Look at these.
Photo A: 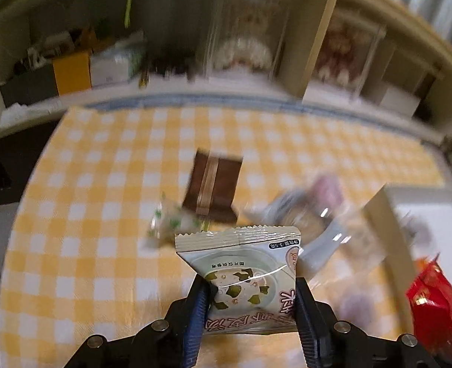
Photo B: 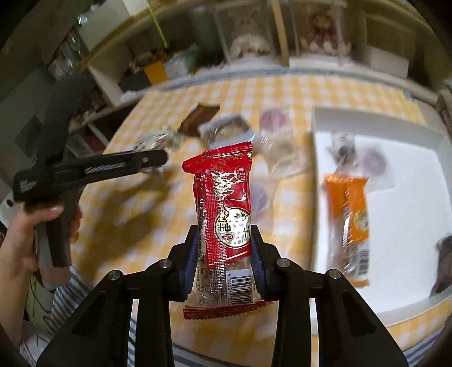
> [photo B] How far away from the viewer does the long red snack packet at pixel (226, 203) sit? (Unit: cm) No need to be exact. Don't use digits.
eleven centimetres
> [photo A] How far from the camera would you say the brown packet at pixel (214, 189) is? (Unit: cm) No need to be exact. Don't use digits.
twenty-five centimetres
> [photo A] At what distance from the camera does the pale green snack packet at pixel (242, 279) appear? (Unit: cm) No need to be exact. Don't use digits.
ten centimetres
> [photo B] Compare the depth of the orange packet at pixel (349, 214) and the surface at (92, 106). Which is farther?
the surface at (92, 106)
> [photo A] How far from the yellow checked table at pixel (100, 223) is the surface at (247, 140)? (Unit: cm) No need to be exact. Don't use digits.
twenty-one centimetres
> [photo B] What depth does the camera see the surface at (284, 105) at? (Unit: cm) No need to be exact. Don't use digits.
twenty-seven centimetres
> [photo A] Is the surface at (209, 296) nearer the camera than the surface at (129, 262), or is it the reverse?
the surface at (209, 296)
